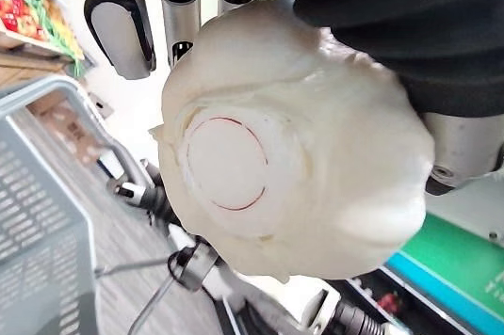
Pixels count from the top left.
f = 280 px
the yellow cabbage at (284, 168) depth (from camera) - 3.3 inches.
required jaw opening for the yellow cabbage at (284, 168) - 3.5 inches.
